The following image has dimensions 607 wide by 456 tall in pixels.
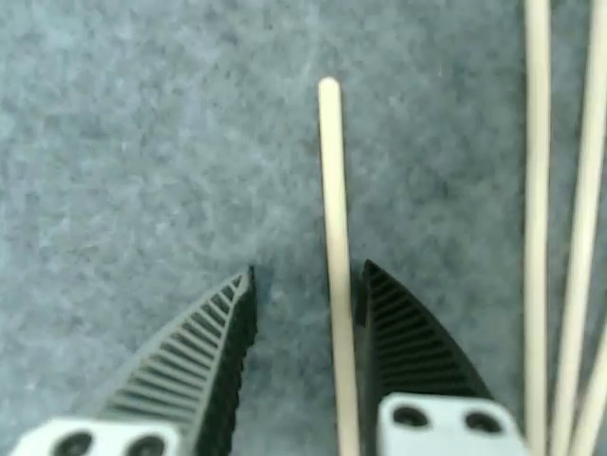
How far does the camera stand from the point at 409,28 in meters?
0.116

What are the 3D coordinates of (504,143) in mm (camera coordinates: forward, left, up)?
(125, -58, 25)

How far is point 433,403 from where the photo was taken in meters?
0.075

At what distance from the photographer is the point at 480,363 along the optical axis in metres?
0.132

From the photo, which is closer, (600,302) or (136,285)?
(136,285)

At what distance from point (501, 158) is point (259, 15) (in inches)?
3.07

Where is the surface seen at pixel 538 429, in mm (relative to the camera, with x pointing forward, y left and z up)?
(136, -75, -64)

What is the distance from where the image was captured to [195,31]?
0.107 meters

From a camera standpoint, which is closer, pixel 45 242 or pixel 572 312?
pixel 45 242

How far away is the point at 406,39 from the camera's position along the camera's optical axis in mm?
116

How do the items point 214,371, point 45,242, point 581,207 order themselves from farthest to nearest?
point 581,207
point 45,242
point 214,371

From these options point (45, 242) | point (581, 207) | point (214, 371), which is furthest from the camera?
point (581, 207)

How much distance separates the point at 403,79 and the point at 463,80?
1.8 cm

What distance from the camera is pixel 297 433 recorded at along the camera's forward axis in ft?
0.412

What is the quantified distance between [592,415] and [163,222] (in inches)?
5.67

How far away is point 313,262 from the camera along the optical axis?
0.392 feet

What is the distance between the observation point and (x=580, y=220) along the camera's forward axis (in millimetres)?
129

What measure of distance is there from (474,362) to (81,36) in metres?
0.140

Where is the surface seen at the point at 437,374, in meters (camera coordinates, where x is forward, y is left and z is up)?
(0.085, -0.027, -0.029)

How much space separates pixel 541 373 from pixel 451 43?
102 mm

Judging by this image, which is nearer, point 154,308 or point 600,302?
point 154,308

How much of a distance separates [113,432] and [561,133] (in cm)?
13.6

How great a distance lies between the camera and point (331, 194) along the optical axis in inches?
4.57
